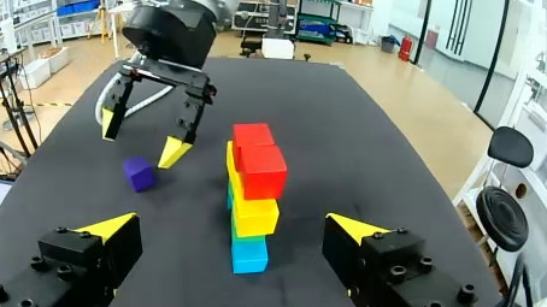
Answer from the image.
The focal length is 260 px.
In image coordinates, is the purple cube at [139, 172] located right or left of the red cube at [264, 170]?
left

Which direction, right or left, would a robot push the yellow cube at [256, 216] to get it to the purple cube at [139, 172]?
left

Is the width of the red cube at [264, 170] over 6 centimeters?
No

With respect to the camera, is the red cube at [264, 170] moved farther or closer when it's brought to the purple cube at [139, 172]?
farther

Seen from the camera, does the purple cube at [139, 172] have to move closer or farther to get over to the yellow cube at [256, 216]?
closer

